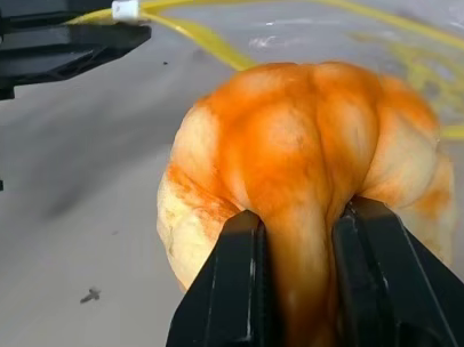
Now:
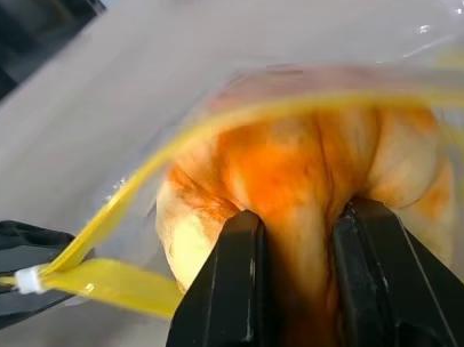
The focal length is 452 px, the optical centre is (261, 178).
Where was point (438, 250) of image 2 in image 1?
on the gripper
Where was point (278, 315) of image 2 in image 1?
on the gripper
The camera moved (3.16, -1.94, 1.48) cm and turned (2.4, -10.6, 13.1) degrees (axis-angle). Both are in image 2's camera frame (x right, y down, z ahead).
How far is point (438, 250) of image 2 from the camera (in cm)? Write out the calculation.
In image 1: it moves with the camera, so can't triangulate
Depth by eye ≈ 9.7 cm
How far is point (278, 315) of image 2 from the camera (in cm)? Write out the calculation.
In image 1: it moves with the camera, so can't triangulate
Depth by eye ≈ 7.7 cm
